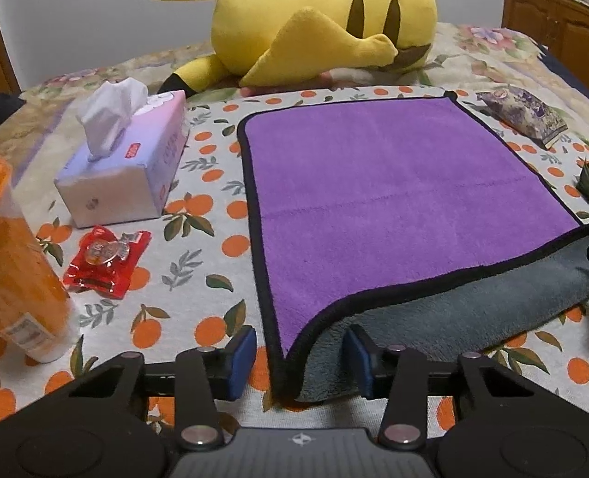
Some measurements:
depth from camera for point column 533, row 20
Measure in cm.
Close to 112.2 cm.

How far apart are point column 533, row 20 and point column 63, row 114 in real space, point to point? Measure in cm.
Roughly 192.0 cm in a straight line.

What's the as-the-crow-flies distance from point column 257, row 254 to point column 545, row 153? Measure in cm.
Somewhere around 36.6 cm.

